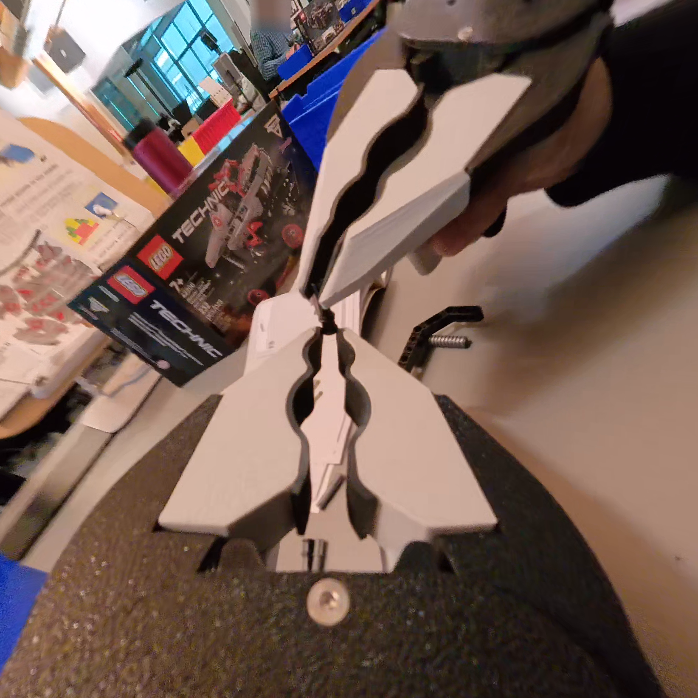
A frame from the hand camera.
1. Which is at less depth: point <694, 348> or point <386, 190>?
Going with point <386, 190>.
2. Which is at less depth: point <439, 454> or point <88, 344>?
Going with point <439, 454>.
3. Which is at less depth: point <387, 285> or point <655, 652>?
Going with point <655, 652>.
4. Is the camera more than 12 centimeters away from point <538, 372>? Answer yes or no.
Yes
